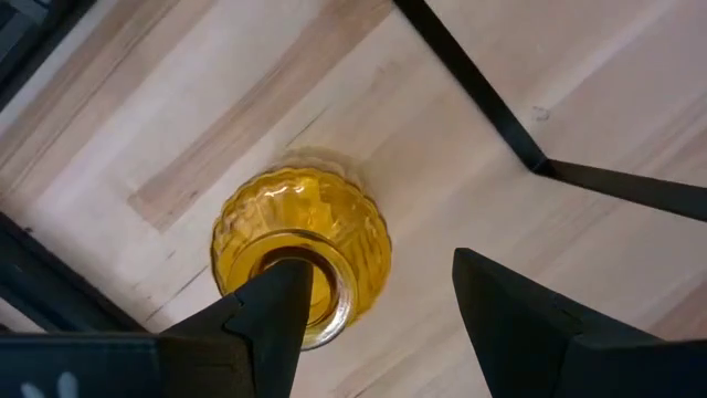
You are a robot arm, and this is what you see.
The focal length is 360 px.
Estimate how far from the lens the surface at [113, 155] is. About 7.1 inches.
Is the surface at [397, 31] or is the yellow vase at [301, 249] the farther one from the camera? The surface at [397, 31].
What is the true 3D distance from the yellow vase at [301, 249] to the surface at [310, 64]? About 4.0 inches.
Can you measure the surface at [397, 31] to the surface at [545, 138]? About 3.7 inches.
Out of the surface at [209, 311] and the surface at [590, 216], which is closer in? The surface at [209, 311].
